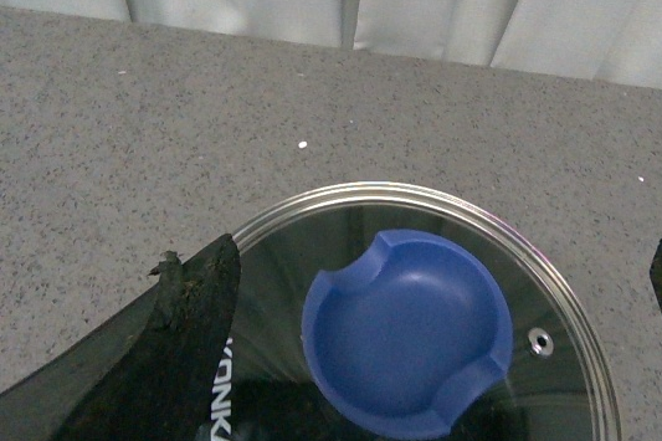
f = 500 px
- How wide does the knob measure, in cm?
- Around 5.7 cm, I'd say.
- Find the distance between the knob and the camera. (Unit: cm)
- I'd estimate 13.9 cm.
